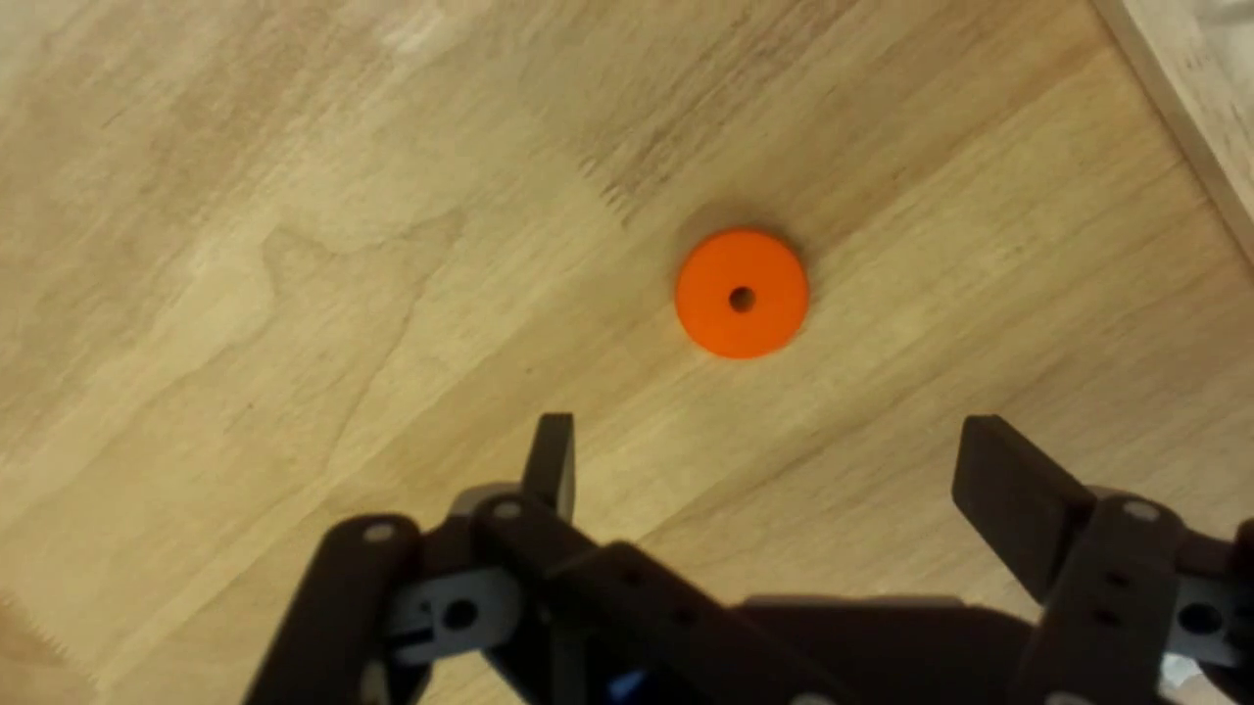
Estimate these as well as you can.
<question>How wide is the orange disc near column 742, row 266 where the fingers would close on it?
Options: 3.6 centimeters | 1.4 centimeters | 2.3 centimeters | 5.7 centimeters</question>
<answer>3.6 centimeters</answer>
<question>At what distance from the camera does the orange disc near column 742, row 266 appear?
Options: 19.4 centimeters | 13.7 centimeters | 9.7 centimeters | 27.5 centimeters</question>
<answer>19.4 centimeters</answer>
